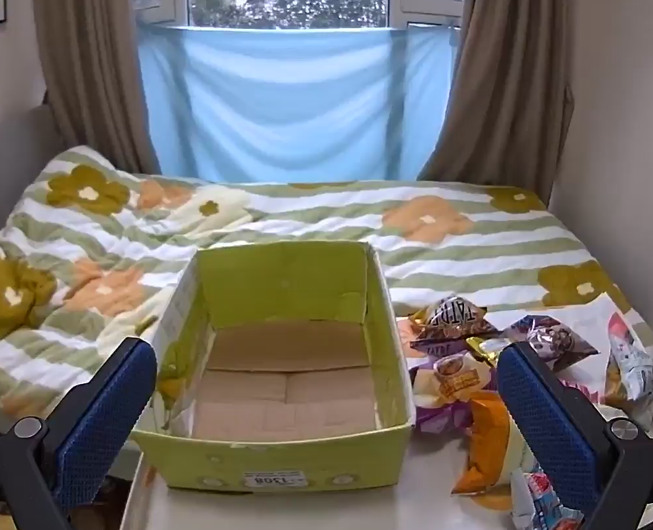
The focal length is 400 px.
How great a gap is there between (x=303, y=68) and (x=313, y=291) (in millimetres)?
1210

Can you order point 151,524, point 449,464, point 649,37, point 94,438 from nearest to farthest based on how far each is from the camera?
point 94,438
point 151,524
point 449,464
point 649,37

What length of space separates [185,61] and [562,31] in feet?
4.955

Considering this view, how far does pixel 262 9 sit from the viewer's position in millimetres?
1358

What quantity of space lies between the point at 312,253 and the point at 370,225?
68.5cm

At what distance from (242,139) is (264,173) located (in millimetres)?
177

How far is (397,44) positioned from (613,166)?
37.33 inches

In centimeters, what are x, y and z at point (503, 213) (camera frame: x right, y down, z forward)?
(59.6, -16.6, 126.2)

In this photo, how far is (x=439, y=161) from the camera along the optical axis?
1502mm

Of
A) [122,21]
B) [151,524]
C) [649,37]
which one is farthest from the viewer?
[122,21]

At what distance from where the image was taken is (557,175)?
1.403 metres

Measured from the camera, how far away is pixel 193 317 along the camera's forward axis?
1.659 feet

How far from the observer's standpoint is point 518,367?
0.344ft

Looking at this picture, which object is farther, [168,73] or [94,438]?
[168,73]

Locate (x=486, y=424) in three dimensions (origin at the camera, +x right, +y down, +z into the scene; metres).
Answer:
(0.157, 0.162, 0.359)

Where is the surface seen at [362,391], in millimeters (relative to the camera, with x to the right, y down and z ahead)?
(44, 158, 485)

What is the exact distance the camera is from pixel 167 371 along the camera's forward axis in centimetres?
40.9

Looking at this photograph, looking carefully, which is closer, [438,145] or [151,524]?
[151,524]

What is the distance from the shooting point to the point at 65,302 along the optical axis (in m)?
0.855

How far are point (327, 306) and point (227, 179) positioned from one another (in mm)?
1292

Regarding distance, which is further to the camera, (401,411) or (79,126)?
(79,126)

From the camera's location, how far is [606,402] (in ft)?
1.346

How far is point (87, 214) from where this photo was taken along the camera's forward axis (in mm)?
1081
